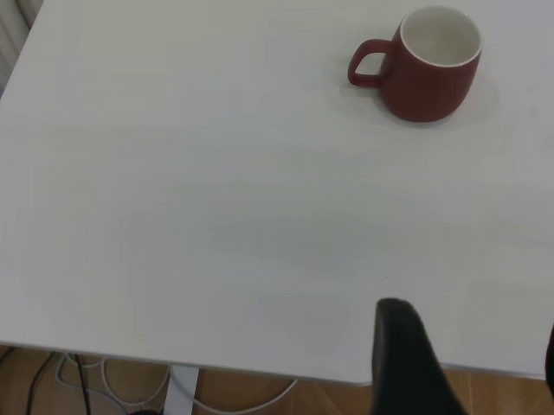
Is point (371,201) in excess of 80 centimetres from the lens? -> no
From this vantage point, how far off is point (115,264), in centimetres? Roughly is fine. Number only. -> 50
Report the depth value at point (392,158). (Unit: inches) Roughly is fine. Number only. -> 22
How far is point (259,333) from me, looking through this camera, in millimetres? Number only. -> 473
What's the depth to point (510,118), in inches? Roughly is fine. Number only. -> 22
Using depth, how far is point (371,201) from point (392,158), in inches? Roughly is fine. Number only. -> 2
